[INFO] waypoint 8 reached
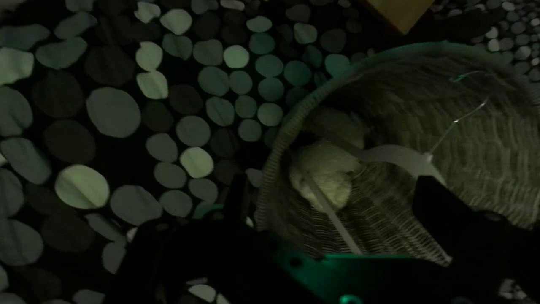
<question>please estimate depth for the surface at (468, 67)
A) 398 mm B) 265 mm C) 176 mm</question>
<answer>B)</answer>
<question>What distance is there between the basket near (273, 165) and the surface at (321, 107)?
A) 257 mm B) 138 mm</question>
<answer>A)</answer>
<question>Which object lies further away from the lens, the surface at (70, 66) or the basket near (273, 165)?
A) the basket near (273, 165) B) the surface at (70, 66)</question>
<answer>B)</answer>
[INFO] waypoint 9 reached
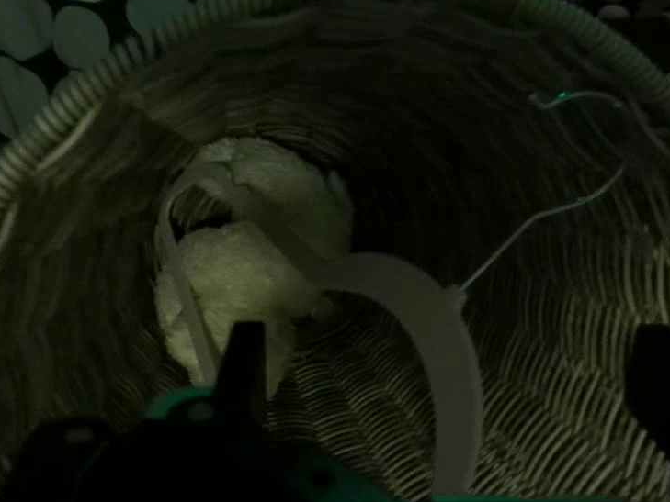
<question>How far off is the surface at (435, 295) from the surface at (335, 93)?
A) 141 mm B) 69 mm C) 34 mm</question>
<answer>A)</answer>
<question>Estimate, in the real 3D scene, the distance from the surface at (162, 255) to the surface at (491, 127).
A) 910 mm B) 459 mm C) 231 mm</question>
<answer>C)</answer>
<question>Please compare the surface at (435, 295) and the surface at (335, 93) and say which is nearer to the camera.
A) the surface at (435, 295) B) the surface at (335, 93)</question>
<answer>A)</answer>
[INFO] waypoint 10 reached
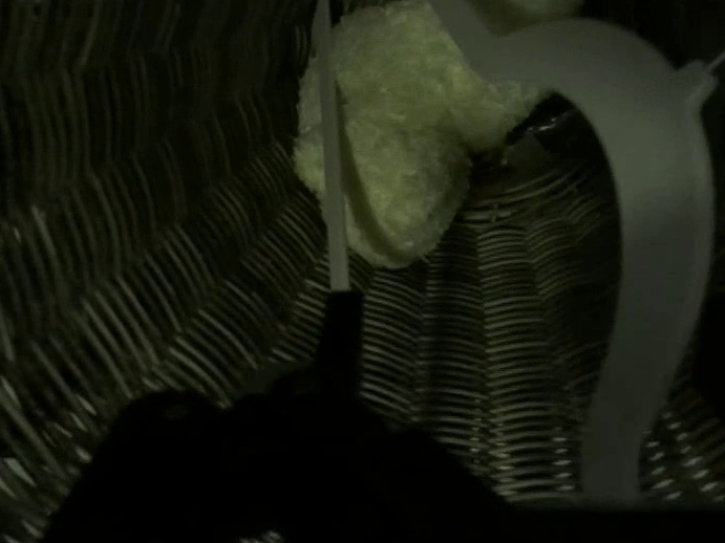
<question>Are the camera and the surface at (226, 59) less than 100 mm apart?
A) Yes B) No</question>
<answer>B)</answer>
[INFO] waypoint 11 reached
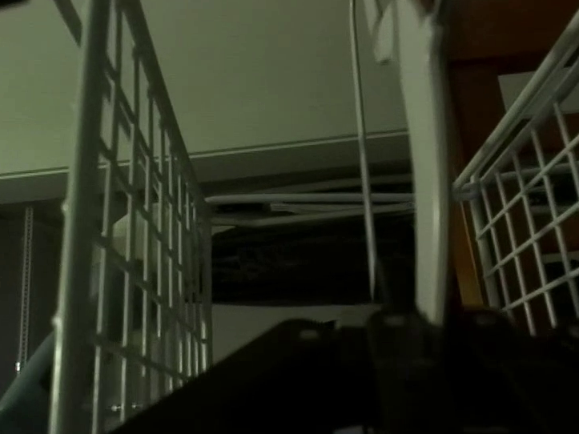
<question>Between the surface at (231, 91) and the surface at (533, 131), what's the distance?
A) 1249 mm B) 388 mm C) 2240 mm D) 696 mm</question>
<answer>A)</answer>
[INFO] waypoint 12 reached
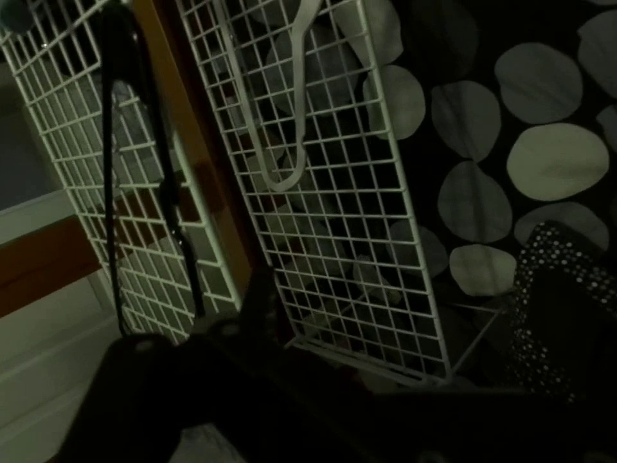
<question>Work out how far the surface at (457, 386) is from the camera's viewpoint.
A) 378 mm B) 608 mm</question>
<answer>B)</answer>
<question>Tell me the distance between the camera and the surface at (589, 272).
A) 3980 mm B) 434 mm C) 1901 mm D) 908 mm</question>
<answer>B)</answer>
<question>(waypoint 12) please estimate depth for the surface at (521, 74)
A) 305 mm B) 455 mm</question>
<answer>B)</answer>
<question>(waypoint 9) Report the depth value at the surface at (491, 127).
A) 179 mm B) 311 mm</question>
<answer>B)</answer>
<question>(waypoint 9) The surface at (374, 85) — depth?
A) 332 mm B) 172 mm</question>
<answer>A)</answer>
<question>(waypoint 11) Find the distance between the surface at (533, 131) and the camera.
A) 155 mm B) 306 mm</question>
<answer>B)</answer>
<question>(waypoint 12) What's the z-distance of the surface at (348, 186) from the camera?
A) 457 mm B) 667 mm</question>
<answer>B)</answer>
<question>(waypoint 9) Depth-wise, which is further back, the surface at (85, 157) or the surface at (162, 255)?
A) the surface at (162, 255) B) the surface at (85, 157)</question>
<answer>A)</answer>
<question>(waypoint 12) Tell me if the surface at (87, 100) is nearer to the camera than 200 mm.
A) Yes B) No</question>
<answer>B)</answer>
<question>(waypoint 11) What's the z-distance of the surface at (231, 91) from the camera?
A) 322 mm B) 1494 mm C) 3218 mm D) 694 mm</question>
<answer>B)</answer>
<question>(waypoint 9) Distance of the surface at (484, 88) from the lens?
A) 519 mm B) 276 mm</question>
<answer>B)</answer>
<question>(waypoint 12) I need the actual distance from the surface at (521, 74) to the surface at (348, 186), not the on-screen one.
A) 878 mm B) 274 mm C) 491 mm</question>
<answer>B)</answer>
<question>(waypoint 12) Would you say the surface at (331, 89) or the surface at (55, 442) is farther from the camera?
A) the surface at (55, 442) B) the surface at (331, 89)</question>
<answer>A)</answer>
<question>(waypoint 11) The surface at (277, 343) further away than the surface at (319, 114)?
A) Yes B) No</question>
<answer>B)</answer>
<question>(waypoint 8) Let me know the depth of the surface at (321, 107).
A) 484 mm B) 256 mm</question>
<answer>A)</answer>
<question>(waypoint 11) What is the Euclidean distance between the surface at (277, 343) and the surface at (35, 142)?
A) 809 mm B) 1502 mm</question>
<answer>B)</answer>
